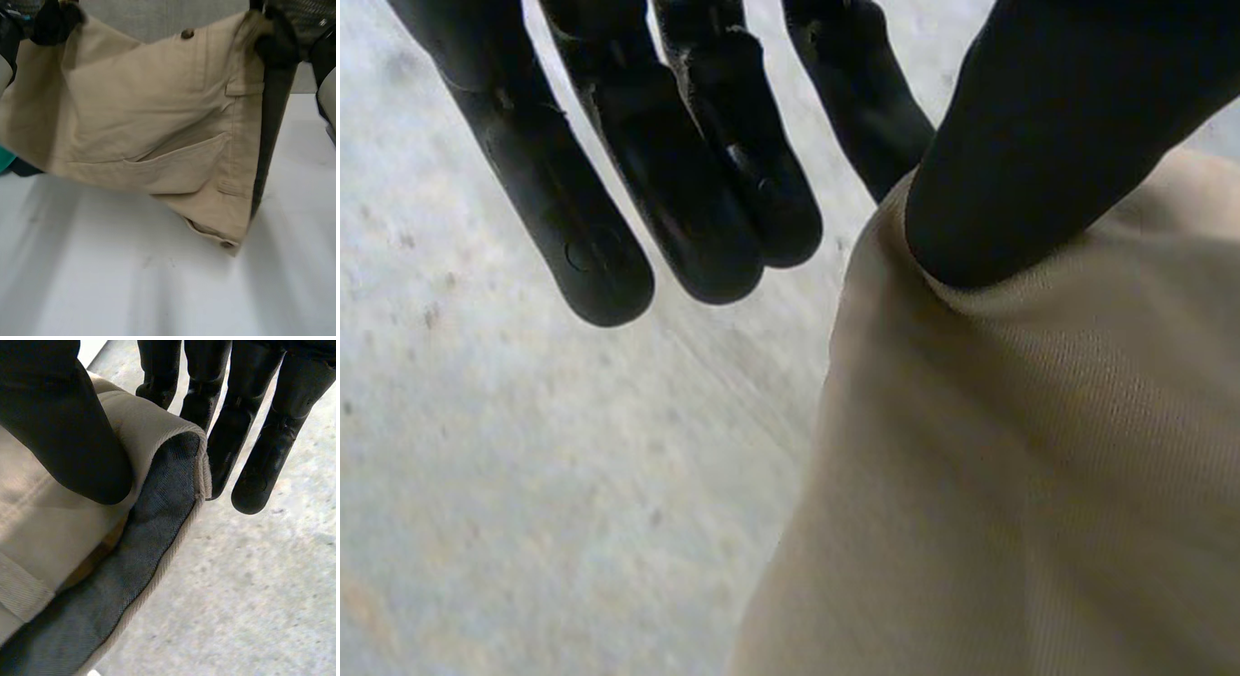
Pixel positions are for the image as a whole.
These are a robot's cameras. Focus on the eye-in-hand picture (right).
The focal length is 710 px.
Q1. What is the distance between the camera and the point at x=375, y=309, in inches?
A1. 26.1 inches

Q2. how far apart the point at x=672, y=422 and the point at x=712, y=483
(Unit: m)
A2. 0.066 metres

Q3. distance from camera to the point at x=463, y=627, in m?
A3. 0.577 metres

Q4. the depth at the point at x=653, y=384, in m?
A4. 0.672 metres

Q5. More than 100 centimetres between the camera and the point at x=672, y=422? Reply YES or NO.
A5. NO

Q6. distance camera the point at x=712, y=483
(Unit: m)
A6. 0.645 metres

